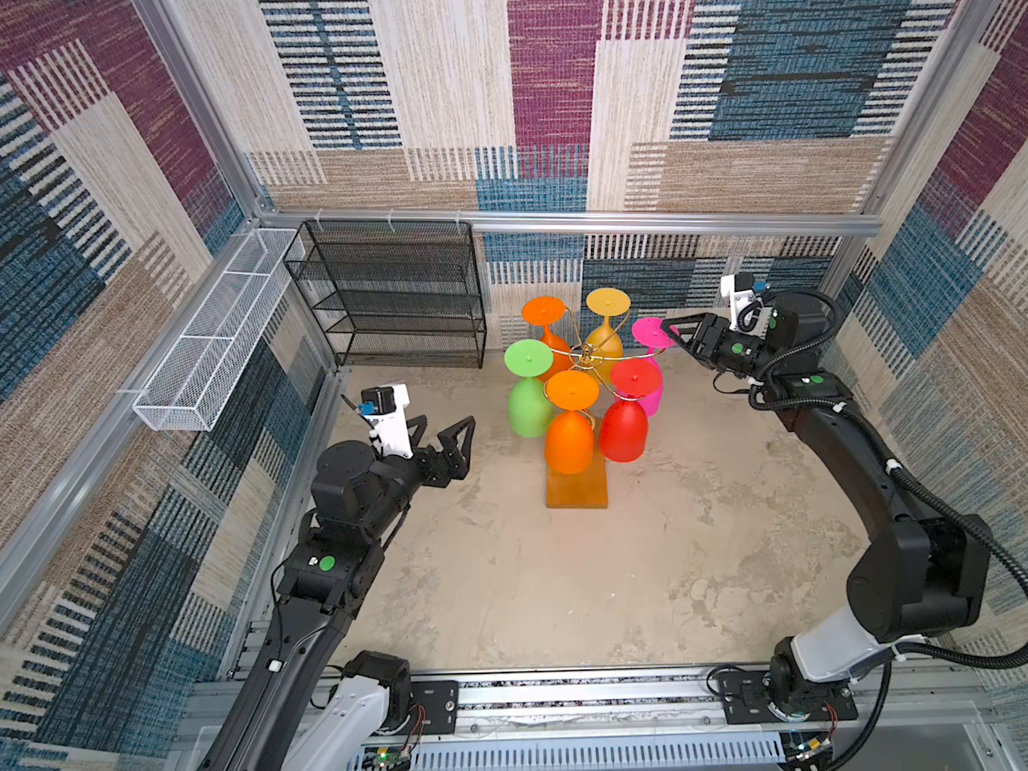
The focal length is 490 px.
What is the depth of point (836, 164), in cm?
91.6
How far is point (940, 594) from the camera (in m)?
0.461
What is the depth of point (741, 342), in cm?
70.5
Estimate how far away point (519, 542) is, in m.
0.920
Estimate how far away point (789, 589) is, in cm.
86.4
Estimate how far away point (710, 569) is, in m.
0.884
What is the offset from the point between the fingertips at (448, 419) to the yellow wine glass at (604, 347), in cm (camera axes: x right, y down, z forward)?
24.7, -12.4, 20.2
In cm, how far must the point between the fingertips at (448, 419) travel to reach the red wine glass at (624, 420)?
27.6
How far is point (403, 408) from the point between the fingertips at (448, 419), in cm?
10.8
